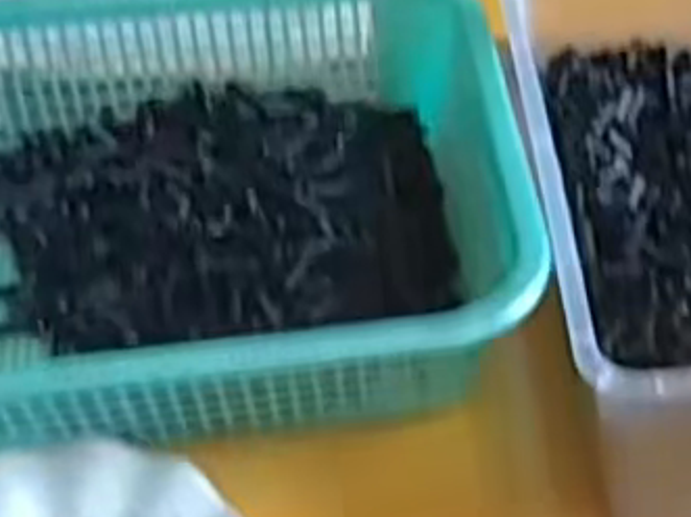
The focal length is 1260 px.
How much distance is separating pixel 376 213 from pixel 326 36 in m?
0.13

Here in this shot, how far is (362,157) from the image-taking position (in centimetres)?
73.9

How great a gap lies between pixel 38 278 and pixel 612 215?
0.31m

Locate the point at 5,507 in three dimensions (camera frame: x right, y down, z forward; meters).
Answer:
(-0.155, 0.114, 0.600)

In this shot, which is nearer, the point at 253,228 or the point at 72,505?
the point at 72,505

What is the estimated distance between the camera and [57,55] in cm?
78.1

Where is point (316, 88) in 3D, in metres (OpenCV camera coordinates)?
(-0.017, -0.104, 0.770)

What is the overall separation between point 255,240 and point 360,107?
0.455 feet

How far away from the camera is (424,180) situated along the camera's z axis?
2.394 feet

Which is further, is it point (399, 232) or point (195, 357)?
point (399, 232)

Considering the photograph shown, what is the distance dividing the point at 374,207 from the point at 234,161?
0.08m

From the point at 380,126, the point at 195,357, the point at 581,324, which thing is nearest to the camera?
the point at 581,324

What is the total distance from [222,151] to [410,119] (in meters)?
0.12

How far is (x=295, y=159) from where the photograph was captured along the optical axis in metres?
0.73

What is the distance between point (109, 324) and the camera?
67.1 centimetres

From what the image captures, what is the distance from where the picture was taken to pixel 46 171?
2.474 ft

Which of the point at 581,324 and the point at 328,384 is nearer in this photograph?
the point at 581,324

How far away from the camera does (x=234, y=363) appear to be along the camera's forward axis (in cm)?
58.5

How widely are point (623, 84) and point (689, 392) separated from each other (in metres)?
0.25

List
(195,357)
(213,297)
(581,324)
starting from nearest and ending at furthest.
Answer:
(581,324)
(195,357)
(213,297)

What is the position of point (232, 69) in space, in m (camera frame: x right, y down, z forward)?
(-0.068, -0.116, 0.773)

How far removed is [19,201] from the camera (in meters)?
0.74

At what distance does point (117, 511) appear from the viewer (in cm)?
59.5
